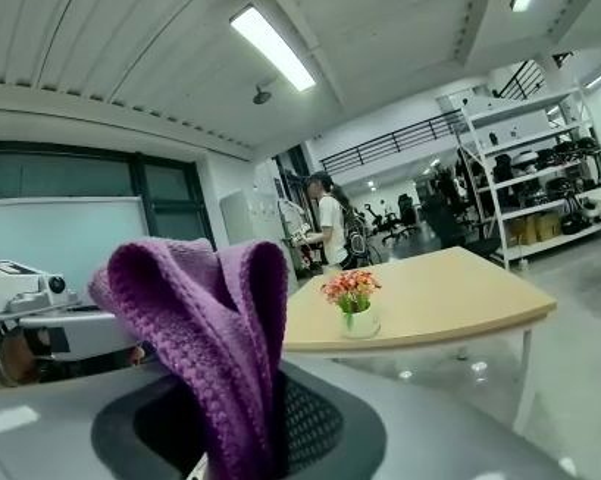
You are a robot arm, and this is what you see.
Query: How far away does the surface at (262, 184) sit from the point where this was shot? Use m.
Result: Approximately 4.38 m.
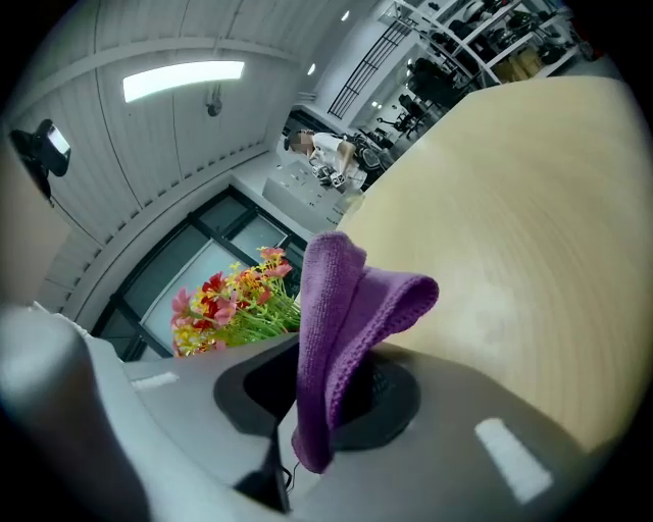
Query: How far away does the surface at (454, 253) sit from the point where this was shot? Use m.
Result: Approximately 0.15 m.
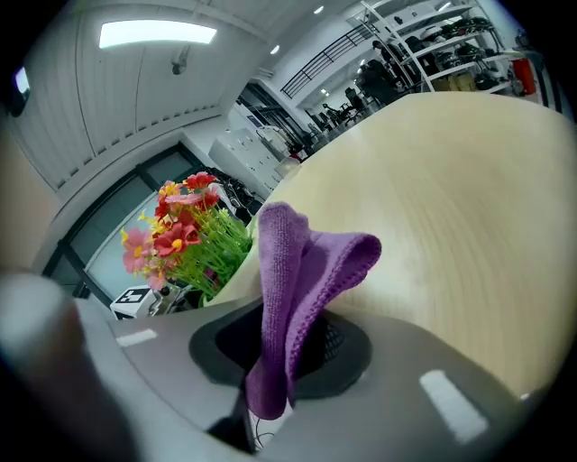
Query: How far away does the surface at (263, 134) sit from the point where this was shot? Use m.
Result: Approximately 3.03 m.
